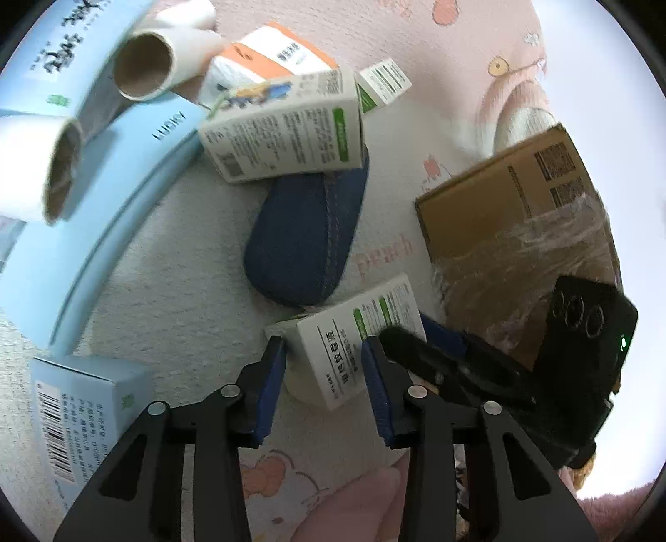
**Which would the camera see as farther away: the brown cardboard container seen at (x=512, y=221) or the spot at (x=243, y=457)?**
The brown cardboard container seen at (x=512, y=221).

**For my depth test, please say which of the spot at (x=283, y=262) and the spot at (x=379, y=195) is the farther object.**
The spot at (x=379, y=195).

**How far back from the lens is the dark blue denim case seen at (x=308, y=238)? (Unit: m)**
Roughly 0.16 meters.

**Work out which of the spot at (x=382, y=229) and the spot at (x=145, y=367) is closer to the camera.**
The spot at (x=145, y=367).

**Depth to the spot at (x=321, y=337), please. (Unit: m)**
Roughly 0.12 meters.

**Tell me how far into the scene the spot at (x=520, y=323) sits, measured from the camera. (Unit: m)**
Roughly 0.19 meters.

**what is distance between the spot at (x=243, y=457) and the brown cardboard container seen at (x=512, y=221)
(Unit: m)**
Roughly 0.28 meters.

**Compute the norm of the vector from the dark blue denim case seen at (x=308, y=238) to the spot at (x=321, y=337). (Unit: m)**
Roughly 0.07 meters.

